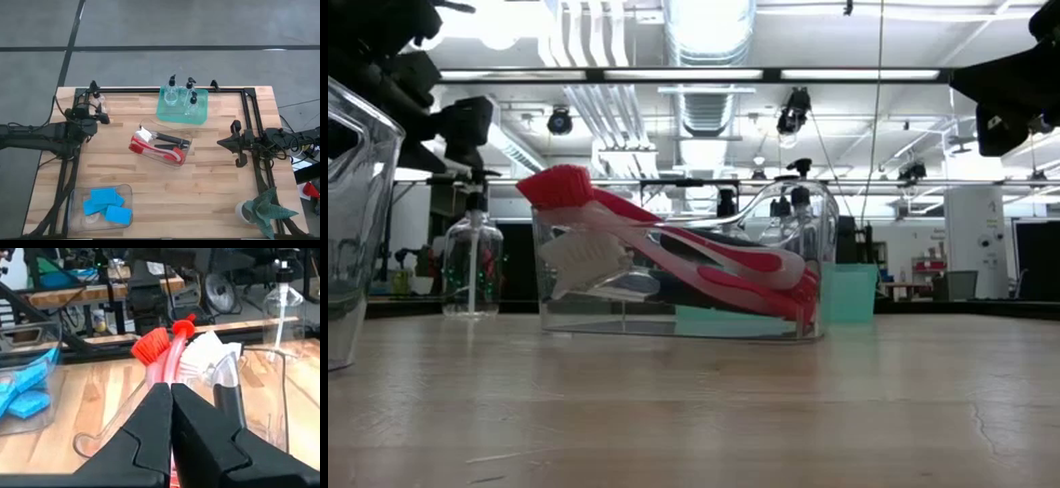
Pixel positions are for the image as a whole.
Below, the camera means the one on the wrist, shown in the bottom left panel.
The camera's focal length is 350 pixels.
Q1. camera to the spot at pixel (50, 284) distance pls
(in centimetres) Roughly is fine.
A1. 191 cm

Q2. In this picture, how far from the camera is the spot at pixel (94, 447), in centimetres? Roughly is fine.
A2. 47 cm

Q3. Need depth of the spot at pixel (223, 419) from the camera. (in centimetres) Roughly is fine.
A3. 8 cm

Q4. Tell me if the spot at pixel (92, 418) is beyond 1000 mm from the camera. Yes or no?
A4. No

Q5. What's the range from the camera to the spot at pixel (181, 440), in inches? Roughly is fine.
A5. 4 in

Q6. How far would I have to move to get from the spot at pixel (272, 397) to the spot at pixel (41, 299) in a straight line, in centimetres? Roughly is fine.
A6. 146 cm

